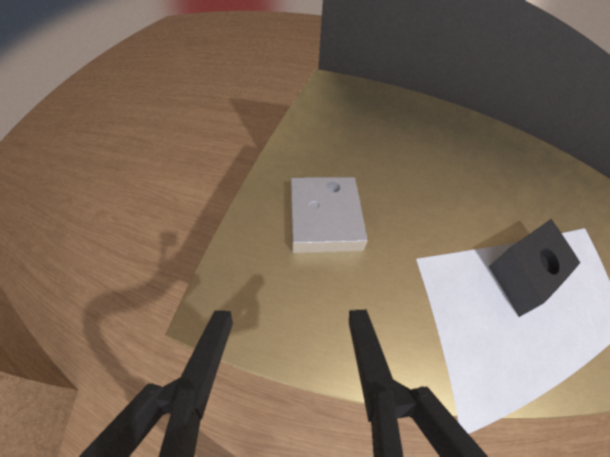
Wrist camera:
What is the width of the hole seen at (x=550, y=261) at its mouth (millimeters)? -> approx. 41 millimetres
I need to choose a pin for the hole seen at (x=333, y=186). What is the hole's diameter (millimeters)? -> approx. 19 millimetres
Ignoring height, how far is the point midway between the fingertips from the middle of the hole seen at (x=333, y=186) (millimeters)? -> approx. 218 millimetres
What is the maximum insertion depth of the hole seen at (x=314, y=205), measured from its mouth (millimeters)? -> approx. 3 millimetres
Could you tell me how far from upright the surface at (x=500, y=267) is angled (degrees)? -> approx. 0°
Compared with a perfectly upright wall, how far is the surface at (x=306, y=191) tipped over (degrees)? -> approx. 90°
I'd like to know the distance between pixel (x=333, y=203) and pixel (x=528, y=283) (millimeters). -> approx. 276 millimetres
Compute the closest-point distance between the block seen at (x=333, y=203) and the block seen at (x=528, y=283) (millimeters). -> approx. 185 millimetres
